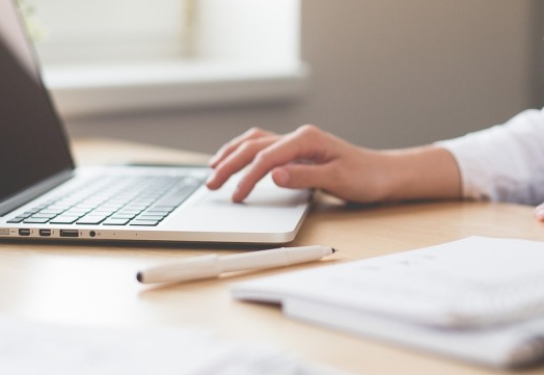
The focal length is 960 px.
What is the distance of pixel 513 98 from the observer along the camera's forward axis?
6.84 ft

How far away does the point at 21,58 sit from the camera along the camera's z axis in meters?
1.08

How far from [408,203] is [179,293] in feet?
1.36

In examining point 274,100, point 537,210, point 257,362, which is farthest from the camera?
point 274,100

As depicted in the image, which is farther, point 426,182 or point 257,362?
point 426,182

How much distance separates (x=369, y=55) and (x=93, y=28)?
21.2 inches

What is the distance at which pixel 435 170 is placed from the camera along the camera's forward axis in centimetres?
99

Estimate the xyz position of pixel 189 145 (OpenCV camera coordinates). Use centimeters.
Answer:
(-15, -7, 170)

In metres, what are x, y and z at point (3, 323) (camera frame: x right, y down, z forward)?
(-0.15, 0.08, 0.53)

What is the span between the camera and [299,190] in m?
0.98

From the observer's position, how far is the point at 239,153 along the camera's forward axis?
92 centimetres

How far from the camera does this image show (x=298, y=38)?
1.78 metres

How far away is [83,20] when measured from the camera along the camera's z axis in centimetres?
181

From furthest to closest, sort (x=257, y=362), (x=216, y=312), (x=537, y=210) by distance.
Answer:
(x=537, y=210) > (x=216, y=312) > (x=257, y=362)

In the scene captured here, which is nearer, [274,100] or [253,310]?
[253,310]

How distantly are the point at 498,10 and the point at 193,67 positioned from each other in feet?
2.23

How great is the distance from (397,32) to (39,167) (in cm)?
107

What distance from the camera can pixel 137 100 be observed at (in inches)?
62.6

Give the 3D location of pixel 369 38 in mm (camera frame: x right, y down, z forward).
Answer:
(190, -290, 1871)

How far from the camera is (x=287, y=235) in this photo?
75 cm

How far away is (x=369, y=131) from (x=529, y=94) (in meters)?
0.43

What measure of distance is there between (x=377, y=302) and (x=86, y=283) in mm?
225

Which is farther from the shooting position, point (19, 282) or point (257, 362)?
point (19, 282)
